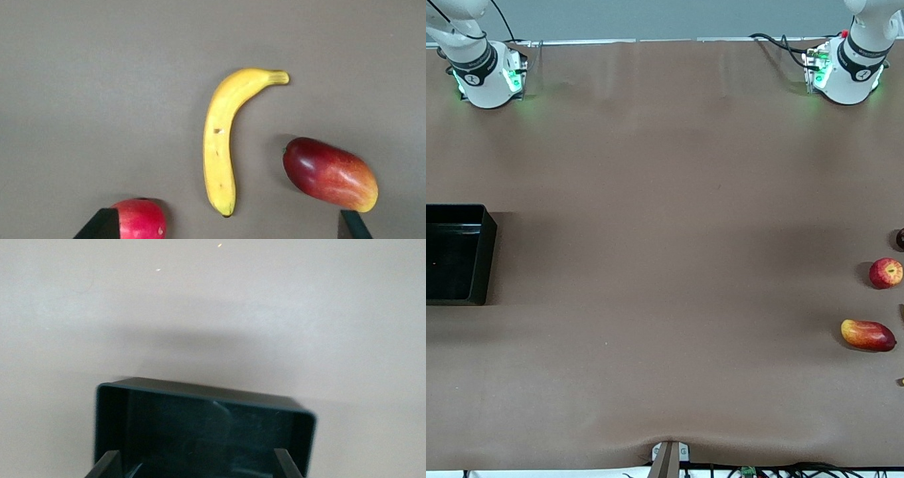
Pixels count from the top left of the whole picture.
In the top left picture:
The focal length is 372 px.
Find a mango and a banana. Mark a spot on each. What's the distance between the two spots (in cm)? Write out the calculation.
Mango: at (331, 173), depth ≈ 41.9 cm
Banana: at (224, 137), depth ≈ 44.7 cm
Difference across the image ≈ 12.7 cm
Depth difference = 44.7 − 41.9 = 2.8 cm
Total distance = √(difference across the image² + depth difference²) = √(12.7² + 2.8²) = 13.0 cm
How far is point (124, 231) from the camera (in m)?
0.406
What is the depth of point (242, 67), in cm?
48.7
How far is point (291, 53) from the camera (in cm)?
48.8
